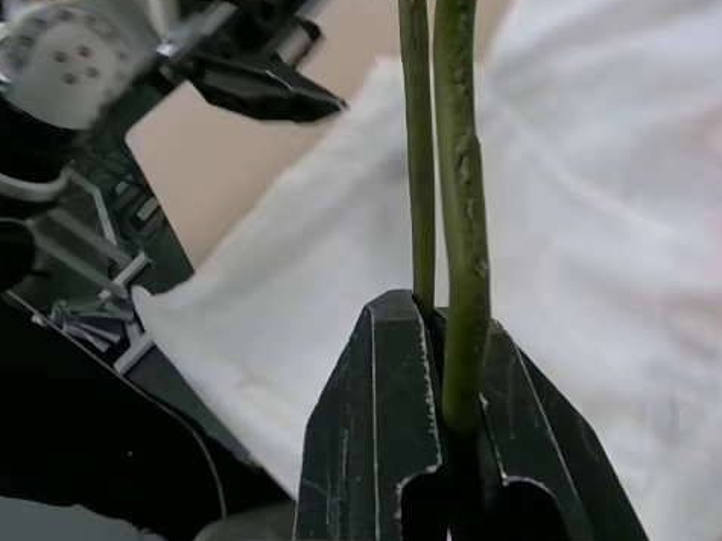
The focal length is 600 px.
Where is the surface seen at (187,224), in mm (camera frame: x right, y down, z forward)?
(-135, -36, 476)

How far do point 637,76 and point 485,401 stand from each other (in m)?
0.290

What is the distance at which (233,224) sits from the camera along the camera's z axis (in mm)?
442

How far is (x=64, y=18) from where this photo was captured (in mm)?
305

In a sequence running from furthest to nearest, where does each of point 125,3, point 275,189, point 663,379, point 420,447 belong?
point 275,189
point 125,3
point 663,379
point 420,447

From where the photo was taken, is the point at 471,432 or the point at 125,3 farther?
the point at 125,3

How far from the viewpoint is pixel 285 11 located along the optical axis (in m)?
0.278

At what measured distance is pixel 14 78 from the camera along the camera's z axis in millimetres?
321

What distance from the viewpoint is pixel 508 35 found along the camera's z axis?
0.380 metres

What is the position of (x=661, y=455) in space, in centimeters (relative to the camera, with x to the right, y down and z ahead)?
(10.1, 6.2, 19.8)

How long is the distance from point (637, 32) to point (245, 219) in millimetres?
267

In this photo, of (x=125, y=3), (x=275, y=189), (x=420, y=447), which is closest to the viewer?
(x=420, y=447)

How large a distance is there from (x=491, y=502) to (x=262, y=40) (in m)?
0.261

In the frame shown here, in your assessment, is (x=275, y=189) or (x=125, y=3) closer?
(x=125, y=3)

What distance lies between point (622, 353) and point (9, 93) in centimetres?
32.9

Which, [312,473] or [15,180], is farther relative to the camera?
[15,180]

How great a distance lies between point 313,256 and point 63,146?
15.9 cm

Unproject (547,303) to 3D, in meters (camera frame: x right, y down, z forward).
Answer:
(0.081, 0.014, 0.258)

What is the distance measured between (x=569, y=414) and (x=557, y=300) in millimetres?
200

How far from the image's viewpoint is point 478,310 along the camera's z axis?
2.48 inches

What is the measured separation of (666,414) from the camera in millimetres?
205

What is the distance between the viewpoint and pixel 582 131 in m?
0.302

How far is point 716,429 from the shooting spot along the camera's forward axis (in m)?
0.193
